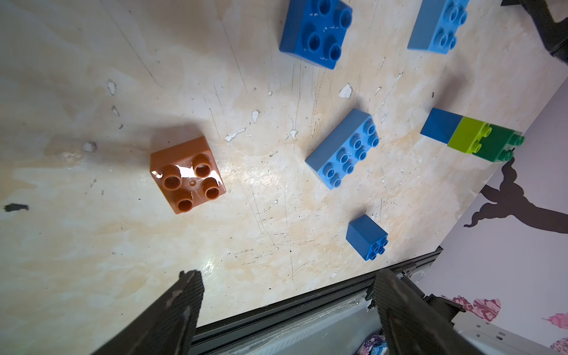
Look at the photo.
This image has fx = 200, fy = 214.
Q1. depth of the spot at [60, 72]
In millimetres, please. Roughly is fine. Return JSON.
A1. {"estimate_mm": 83}

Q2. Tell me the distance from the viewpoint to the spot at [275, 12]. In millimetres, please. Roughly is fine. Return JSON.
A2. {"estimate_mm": 112}

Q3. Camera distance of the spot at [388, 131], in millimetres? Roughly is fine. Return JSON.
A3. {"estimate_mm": 218}

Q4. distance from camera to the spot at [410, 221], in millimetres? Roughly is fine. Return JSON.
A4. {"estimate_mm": 393}

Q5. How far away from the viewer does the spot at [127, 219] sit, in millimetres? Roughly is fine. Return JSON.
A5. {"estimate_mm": 125}

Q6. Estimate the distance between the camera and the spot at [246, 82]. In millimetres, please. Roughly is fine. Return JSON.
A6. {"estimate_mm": 122}

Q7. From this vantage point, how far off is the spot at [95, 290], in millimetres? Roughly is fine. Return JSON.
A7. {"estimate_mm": 136}

